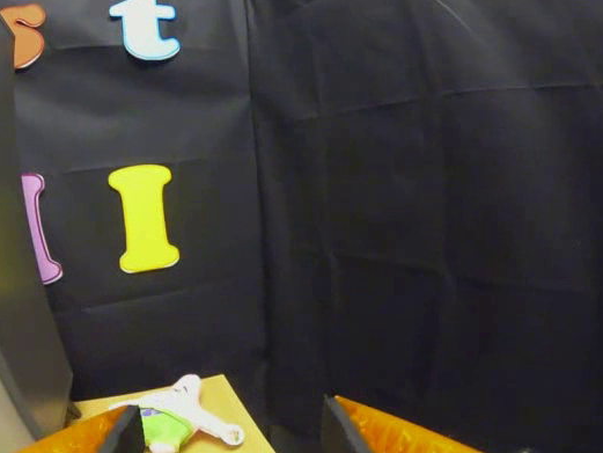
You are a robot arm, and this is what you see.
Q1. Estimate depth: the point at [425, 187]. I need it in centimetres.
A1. 67 centimetres

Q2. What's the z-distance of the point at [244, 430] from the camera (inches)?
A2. 23 inches

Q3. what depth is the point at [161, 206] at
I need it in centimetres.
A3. 87 centimetres

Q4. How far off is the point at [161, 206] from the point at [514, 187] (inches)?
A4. 31 inches

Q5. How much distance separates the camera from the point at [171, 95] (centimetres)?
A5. 86 centimetres

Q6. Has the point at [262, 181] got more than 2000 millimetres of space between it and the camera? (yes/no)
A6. no

